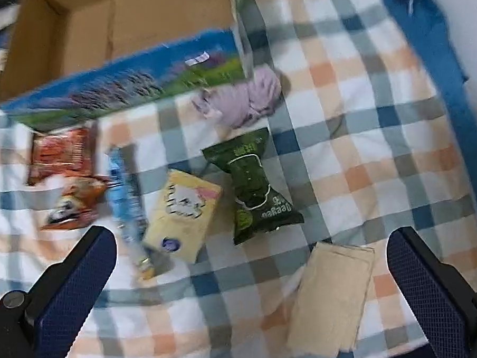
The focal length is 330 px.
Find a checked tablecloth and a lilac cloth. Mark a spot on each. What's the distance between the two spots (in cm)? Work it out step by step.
Checked tablecloth: at (359, 114), depth ≈ 41.8 cm
Lilac cloth: at (244, 99), depth ≈ 41.0 cm
Offset across the image ≈ 15.5 cm
Depth offset = 41.8 - 41.0 = 0.8 cm
Distance = √(offset across the image² + depth offset²) = √(15.5² + 0.8²) = 15.5 cm
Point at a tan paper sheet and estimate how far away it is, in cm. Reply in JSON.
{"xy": [331, 304], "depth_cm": 34.7}
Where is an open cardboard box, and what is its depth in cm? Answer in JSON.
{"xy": [127, 30], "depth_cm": 48.7}
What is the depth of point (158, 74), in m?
0.373
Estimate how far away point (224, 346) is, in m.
0.338
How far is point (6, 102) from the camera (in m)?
0.338
